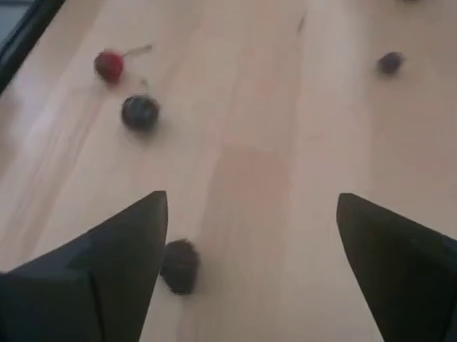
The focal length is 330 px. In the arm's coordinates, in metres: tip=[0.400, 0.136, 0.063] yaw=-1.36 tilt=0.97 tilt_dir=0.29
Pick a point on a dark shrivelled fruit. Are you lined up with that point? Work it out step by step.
Dark shrivelled fruit: at (178, 265)
Where the gripper would land if lowered straight down: (260, 274)
Gap right in the picture ≈ -0.040 m
Gap up in the picture ≈ 0.003 m
Picture right, in the arm's axes = (cos(yaw), sin(yaw)) = (cos(-1.36), sin(-1.36)) = (0.209, -0.978)
Picture up, in the arm's axes = (-sin(yaw), cos(yaw)) = (0.978, 0.209)
Move = gap right × picture right + gap up × picture up = -0.040 × (0.209, -0.978) + 0.003 × (0.978, 0.209) = (-0.005, 0.040) m
Target = tip + move = (0.400, 0.136) + (-0.005, 0.040) = (0.395, 0.176) m
Length of the move = √((-0.005)² + 0.040²) = 0.040 m
Lined up (within 0.02 m)? 0.040 ≥ 0.02, so no
